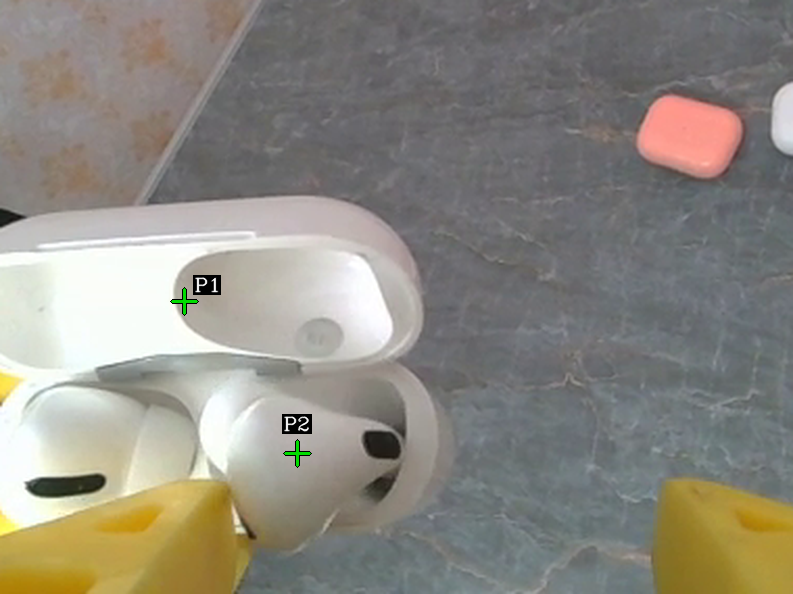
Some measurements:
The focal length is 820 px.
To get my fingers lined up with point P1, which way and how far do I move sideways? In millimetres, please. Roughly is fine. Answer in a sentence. It comes to 30 millimetres to the left.
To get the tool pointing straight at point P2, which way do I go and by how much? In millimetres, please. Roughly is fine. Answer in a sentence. 17 millimetres to the left and 5 millimetres up should do it.
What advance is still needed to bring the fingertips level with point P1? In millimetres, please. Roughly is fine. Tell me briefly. Still 12 millimetres.
